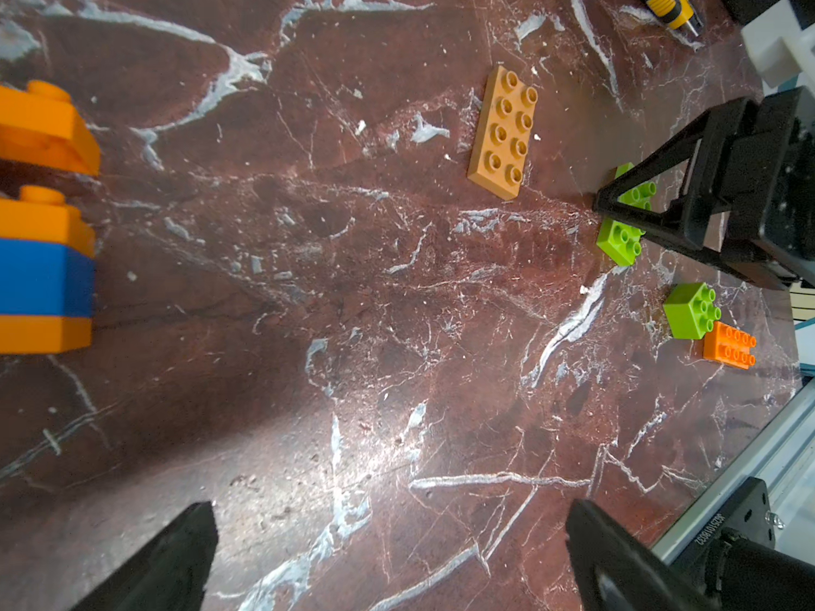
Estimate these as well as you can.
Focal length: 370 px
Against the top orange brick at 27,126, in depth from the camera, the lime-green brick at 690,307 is farther.
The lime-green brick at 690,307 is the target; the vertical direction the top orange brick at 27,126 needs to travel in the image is down.
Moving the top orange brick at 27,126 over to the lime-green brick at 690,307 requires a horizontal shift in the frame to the right.
